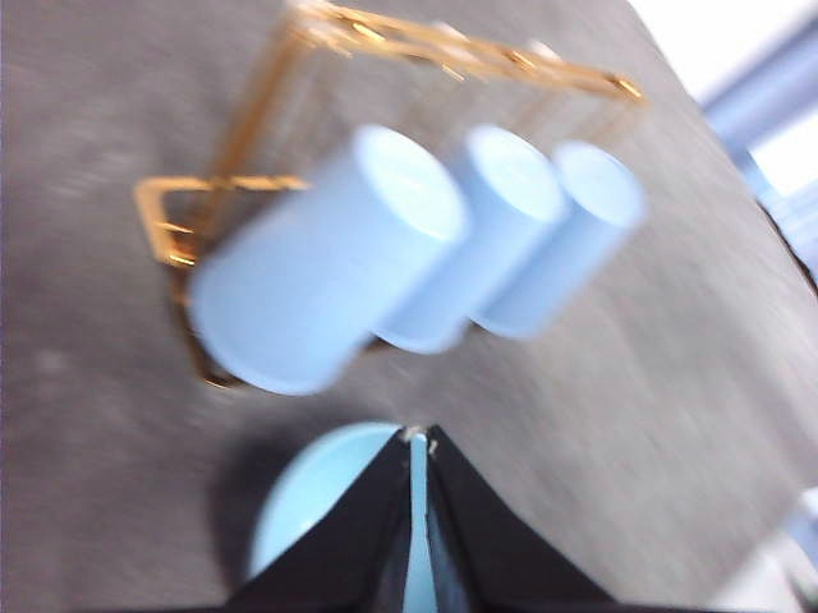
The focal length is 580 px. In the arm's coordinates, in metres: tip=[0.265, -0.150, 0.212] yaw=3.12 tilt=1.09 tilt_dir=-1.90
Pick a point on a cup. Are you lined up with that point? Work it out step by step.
Cup: at (288, 299)
Spot straight below the gripper: (205, 607)
Gap right in the image ≈ -0.013 m, after correcting for the viewing angle (in raw pixels, the point is right of the landing spot)
Gap up in the image ≈ 0.095 m
Image right, in the arm's axes = (cos(yaw), sin(yaw)) = (cos(3.12), sin(3.12)) = (-1.000, 0.022)
Image up, in the arm's axes = (-sin(yaw), cos(yaw)) = (-0.022, -1.000)
Move = gap right * image right + gap up * image up = -0.013 * (-1.000, 0.022) + 0.095 * (-0.022, -1.000) = (0.011, -0.095) m
Goal = tip + move = (0.265, -0.150) + (0.011, -0.095) = (0.276, -0.245) m
Length of the move = sqrt(0.011^2 + (-0.095)^2) = 0.096 m
Lined up (within 0.02 m)? 0.096 >= 0.02, so no
